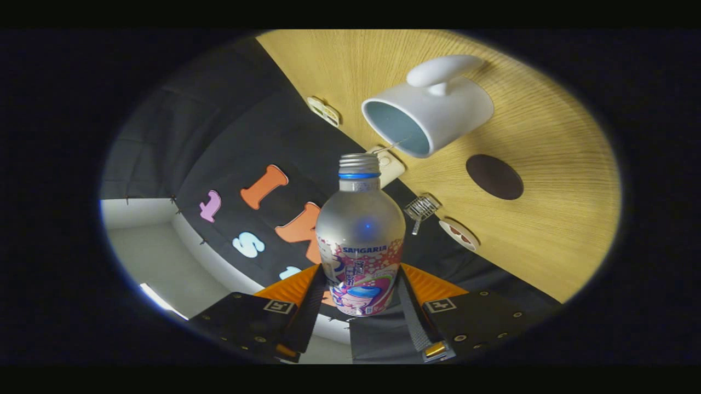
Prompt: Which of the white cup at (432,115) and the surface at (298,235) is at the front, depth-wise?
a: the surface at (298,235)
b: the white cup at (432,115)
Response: b

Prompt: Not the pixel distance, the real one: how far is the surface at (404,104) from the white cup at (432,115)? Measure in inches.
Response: 0.7 inches

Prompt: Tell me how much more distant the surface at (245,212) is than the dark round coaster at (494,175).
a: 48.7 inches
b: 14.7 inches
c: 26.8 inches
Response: c

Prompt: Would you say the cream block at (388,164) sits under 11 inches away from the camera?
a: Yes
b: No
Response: b

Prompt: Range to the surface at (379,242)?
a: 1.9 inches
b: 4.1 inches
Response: b

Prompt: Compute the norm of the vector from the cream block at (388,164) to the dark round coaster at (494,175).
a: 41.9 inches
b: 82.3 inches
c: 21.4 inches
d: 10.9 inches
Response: d

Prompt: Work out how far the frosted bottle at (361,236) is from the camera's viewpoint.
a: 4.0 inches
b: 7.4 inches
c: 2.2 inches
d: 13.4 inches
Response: a

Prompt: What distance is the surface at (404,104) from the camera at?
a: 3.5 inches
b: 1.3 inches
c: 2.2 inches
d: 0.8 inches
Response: a

